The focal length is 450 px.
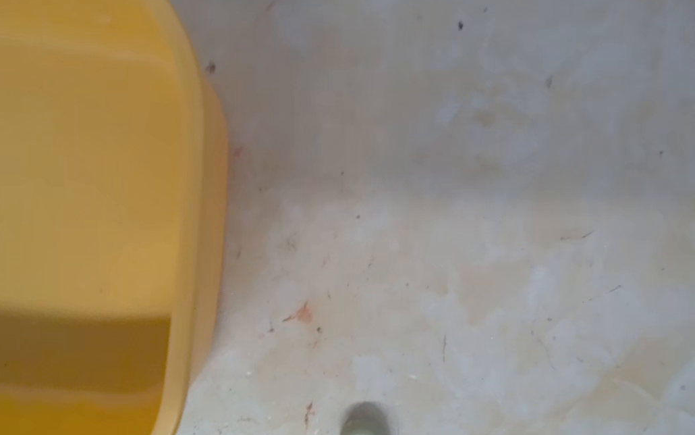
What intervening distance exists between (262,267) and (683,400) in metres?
0.197

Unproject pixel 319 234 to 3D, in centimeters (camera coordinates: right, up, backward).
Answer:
(-1.1, -0.7, -19.3)

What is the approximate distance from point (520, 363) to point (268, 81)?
15.5cm

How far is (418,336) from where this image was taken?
0.193m

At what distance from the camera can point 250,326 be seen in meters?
0.196

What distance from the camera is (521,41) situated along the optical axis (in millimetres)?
186

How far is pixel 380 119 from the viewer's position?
7.48 inches

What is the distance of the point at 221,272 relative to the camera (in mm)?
191

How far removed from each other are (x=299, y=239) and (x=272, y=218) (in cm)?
1.4

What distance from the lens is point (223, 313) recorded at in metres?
0.196

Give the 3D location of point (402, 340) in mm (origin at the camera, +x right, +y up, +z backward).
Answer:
(24, -50, -194)

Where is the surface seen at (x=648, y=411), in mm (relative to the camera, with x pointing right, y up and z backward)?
(137, -82, -190)

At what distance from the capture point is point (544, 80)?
186 mm

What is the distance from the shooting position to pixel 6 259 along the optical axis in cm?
19.5

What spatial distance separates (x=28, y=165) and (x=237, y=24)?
0.096m

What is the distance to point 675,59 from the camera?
182 millimetres

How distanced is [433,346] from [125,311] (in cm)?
12.7

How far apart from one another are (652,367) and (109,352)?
9.15 inches
